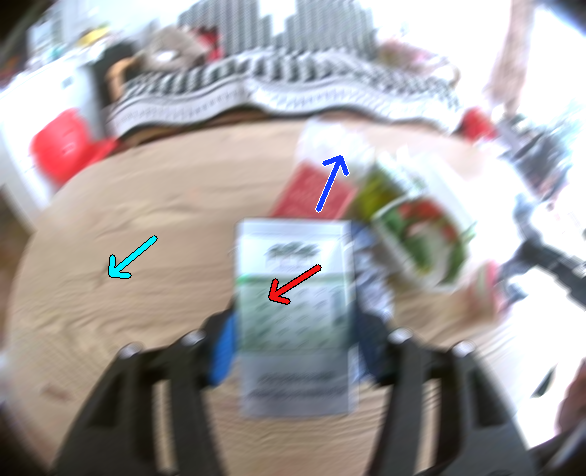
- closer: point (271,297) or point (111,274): Point (271,297)
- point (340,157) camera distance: 21 centimetres
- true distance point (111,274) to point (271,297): 21 centimetres
